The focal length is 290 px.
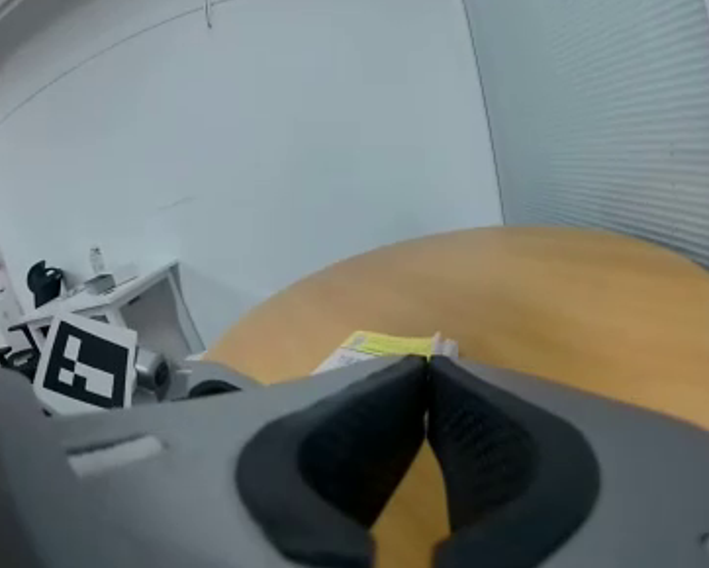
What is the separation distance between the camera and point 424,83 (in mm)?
1365

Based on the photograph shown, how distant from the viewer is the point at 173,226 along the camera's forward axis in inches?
69.48

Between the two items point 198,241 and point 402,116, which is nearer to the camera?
point 402,116

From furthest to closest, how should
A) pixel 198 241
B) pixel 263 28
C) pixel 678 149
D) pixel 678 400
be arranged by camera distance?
pixel 198 241 > pixel 263 28 > pixel 678 149 > pixel 678 400

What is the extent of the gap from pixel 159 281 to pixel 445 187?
190.5 cm

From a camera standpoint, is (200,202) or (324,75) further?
(200,202)

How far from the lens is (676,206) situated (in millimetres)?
394

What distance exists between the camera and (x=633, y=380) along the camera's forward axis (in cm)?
25.2

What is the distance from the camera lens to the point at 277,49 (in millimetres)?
1354

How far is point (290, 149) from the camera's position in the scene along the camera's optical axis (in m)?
1.562

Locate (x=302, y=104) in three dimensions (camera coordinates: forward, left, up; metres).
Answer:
(1.464, 0.331, 0.966)

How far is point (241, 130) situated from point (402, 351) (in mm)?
1612

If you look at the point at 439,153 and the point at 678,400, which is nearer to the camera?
the point at 678,400

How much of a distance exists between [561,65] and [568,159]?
312 mm

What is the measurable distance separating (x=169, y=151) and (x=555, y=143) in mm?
2022

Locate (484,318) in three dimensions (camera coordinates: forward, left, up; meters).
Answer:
(0.479, -0.218, -0.066)

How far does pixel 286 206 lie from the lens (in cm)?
168.3

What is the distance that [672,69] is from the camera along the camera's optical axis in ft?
0.863

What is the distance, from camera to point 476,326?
0.468 metres

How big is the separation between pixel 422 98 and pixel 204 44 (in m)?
1.352

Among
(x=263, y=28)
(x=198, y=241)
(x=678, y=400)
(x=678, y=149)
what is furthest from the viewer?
(x=198, y=241)

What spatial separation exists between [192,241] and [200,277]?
225 millimetres

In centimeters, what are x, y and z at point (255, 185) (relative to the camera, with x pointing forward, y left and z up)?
(164.6, 58.5, 54.1)
